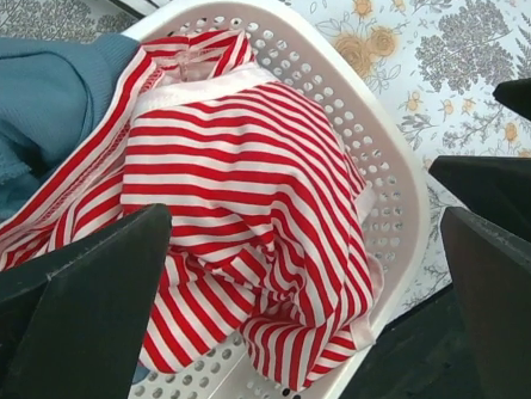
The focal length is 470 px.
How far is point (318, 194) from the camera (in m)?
0.209
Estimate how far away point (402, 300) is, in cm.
42.3
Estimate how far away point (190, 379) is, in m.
0.335
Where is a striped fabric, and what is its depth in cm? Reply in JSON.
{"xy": [218, 143], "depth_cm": 21.8}
